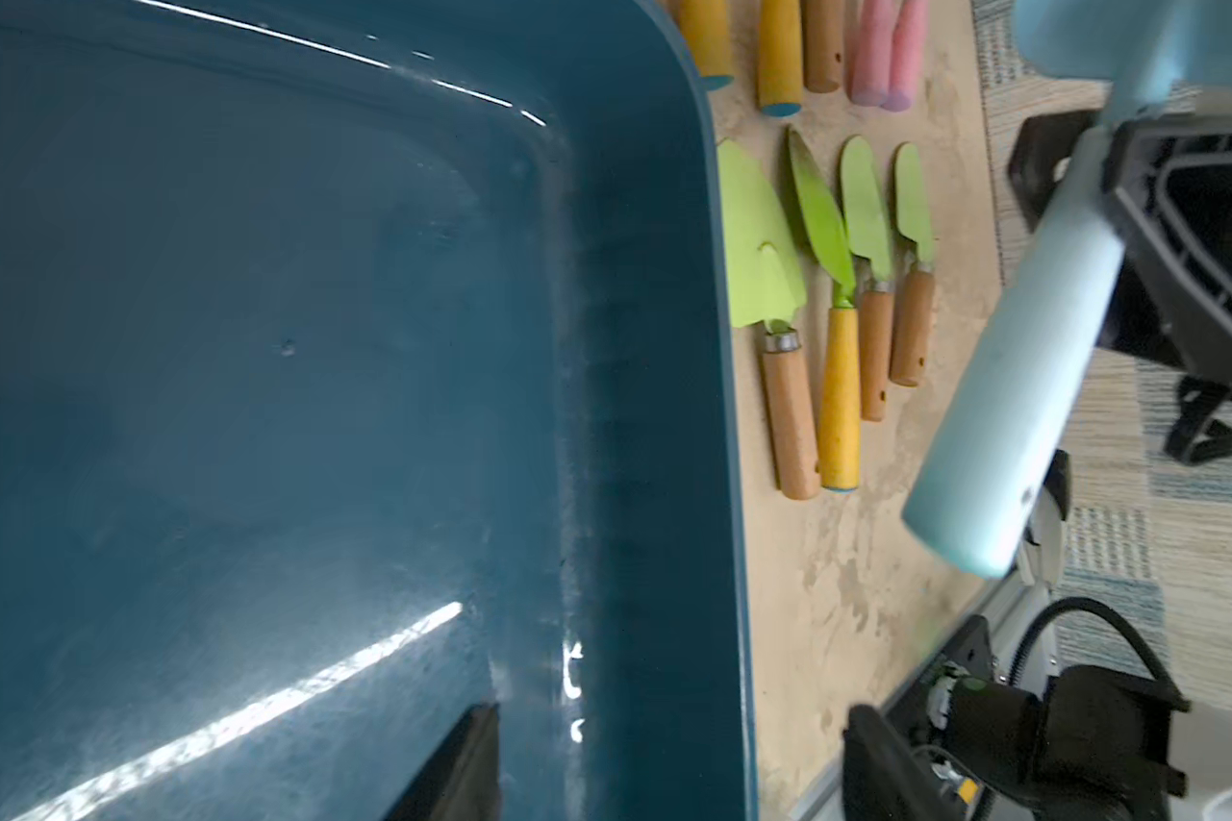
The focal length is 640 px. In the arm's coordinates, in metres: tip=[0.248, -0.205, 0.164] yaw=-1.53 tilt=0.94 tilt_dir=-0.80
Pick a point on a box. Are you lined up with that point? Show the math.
Box: at (186, 256)
Going straight down, the gripper lands at: (343, 534)
Offset right in the picture: about -0.043 m
Offset up in the picture: about 0.074 m
Picture right, in the arm's axes = (cos(yaw), sin(yaw)) = (cos(-1.53), sin(-1.53)) = (0.041, -0.999)
Picture up, in the arm's axes = (-sin(yaw), cos(yaw)) = (0.999, 0.041)
Move = offset right * picture right + offset up * picture up = -0.043 * (0.041, -0.999) + 0.074 * (0.999, 0.041) = (0.072, 0.046) m
New position = tip + move = (0.248, -0.205) + (0.072, 0.046) = (0.320, -0.159) m
Distance to move = sqrt(0.072^2 + 0.046^2) = 0.085 m
Lined up (within 0.02 m)? 0.085 >= 0.02, so no
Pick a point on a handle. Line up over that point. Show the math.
Handle: at (1017, 377)
Going straight down, the gripper lands at: (343, 534)
Offset right in the picture: about 0.095 m
Offset up in the picture: about 0.042 m
Picture right, in the arm's axes = (cos(yaw), sin(yaw)) = (cos(-1.53), sin(-1.53)) = (0.041, -0.999)
Picture up, in the arm's axes = (-sin(yaw), cos(yaw)) = (0.999, 0.041)
Move = offset right * picture right + offset up * picture up = 0.095 * (0.041, -0.999) + 0.042 * (0.999, 0.041) = (0.046, -0.093) m
New position = tip + move = (0.248, -0.205) + (0.046, -0.093) = (0.294, -0.298) m
Distance to move = sqrt(0.046^2 + (-0.093)^2) = 0.104 m
Already lined up (within 0.02 m)? 0.104 >= 0.02, so no
